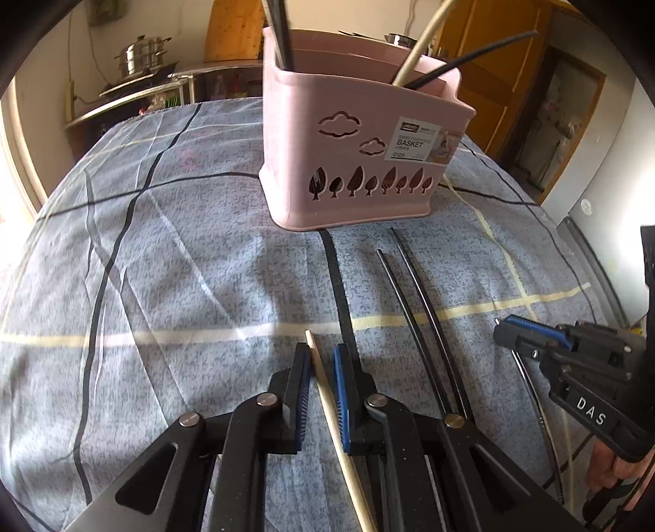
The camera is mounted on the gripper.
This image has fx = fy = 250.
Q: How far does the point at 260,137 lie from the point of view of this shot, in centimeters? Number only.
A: 24.9
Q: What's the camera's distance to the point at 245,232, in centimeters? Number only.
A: 16.4
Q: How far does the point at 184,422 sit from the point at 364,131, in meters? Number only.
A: 0.166
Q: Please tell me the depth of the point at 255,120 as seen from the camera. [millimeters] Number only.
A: 289
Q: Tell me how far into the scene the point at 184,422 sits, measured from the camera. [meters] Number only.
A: 0.061
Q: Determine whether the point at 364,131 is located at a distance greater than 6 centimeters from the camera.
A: yes
